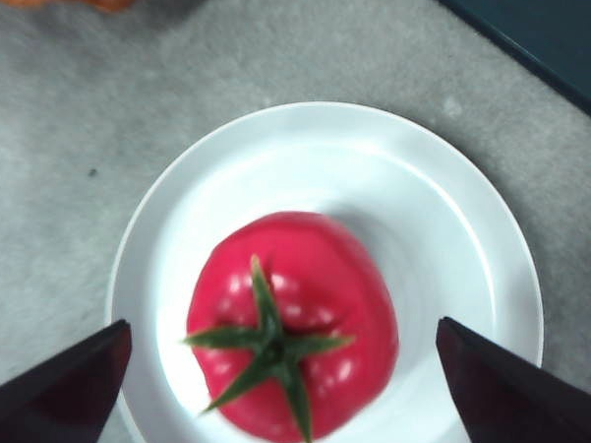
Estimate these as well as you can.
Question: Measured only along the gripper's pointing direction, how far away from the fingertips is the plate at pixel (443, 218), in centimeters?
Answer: 7.8

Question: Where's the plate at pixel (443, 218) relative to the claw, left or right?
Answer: right

